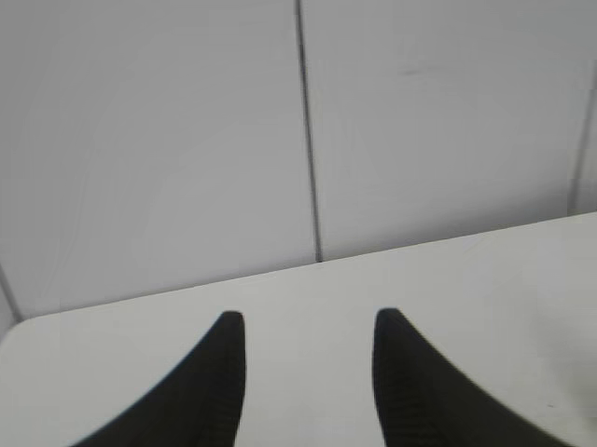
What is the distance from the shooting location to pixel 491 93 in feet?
1.941

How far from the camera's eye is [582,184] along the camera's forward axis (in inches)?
26.51

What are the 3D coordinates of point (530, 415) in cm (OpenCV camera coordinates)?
(19.3, 17.3, 38.5)

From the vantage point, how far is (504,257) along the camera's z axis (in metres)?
0.591

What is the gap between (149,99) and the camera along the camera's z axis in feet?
1.715

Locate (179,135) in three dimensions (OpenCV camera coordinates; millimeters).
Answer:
(-142, -87, 547)

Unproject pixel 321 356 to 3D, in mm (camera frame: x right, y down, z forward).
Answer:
(23, 152, 473)

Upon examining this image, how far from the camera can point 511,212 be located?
67.5 centimetres

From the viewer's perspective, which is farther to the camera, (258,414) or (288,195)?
(288,195)

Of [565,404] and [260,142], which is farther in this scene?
[260,142]

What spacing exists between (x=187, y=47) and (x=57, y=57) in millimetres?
134

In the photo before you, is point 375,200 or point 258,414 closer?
point 258,414

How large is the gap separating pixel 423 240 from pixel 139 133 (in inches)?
16.36

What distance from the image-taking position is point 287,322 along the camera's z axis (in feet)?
1.731

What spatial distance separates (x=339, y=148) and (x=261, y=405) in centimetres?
31.8

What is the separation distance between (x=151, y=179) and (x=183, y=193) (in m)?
0.042

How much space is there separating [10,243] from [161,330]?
0.721ft

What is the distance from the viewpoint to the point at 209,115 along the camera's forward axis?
542mm

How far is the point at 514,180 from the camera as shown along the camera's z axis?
2.147 feet

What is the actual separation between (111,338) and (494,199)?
0.541 meters

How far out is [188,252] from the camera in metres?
0.617
